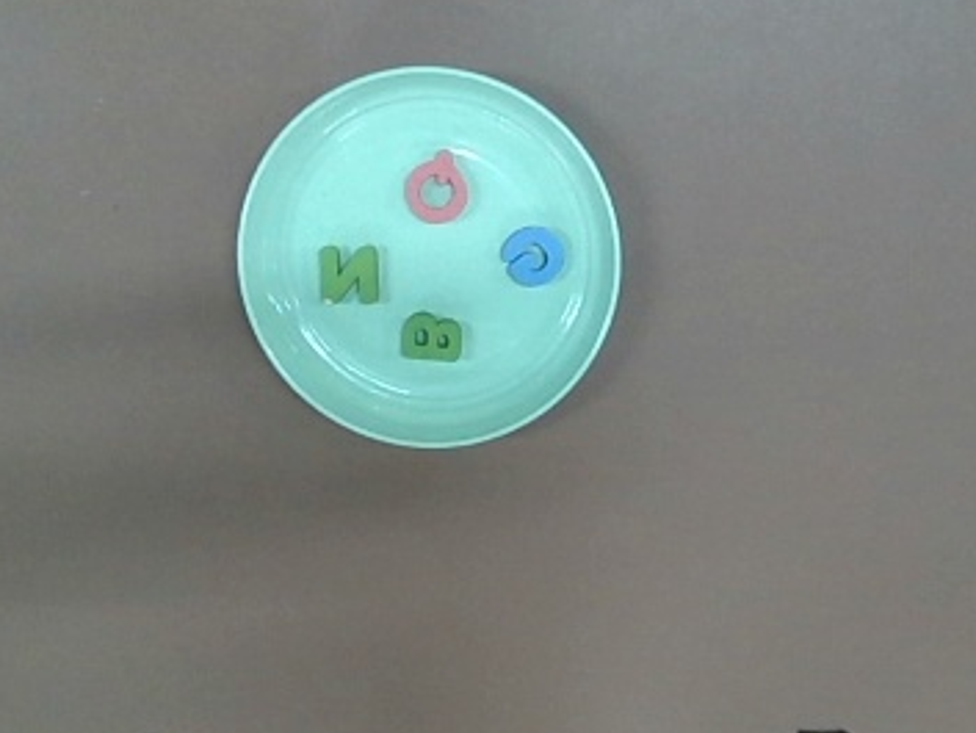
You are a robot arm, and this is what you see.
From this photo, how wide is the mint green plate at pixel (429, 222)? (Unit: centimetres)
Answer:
About 19.8 cm, judging by the image.
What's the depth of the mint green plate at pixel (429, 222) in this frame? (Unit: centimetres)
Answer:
The depth is 57.0 cm.
